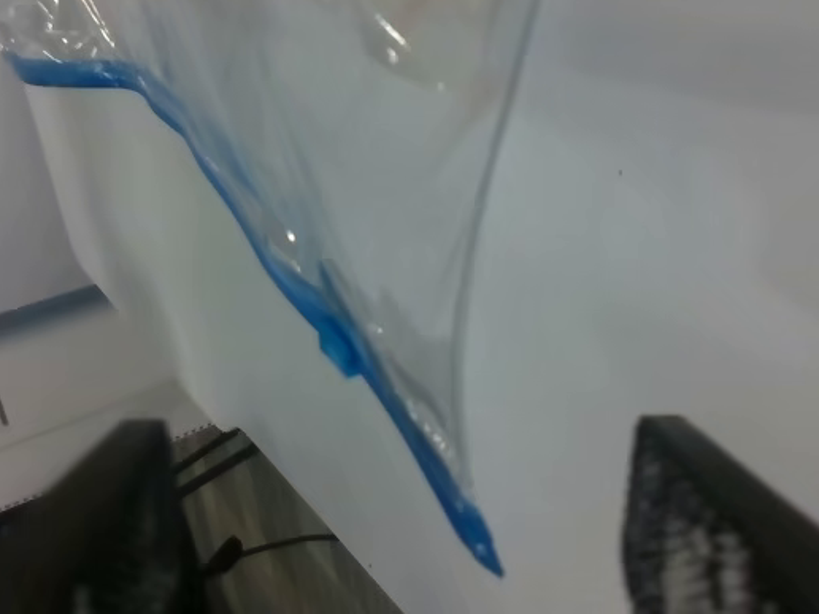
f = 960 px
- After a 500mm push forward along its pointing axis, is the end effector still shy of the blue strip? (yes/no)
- No
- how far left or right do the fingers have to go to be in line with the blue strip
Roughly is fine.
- Left by 8mm
